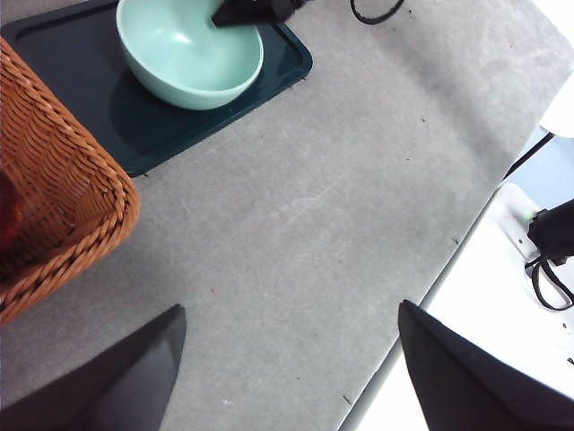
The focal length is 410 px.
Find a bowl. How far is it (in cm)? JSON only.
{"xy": [188, 53], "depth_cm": 39.9}
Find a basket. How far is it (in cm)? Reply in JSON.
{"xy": [53, 180], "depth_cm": 28.3}
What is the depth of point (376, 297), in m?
0.382
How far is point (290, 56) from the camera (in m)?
0.457
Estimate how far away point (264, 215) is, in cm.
36.7
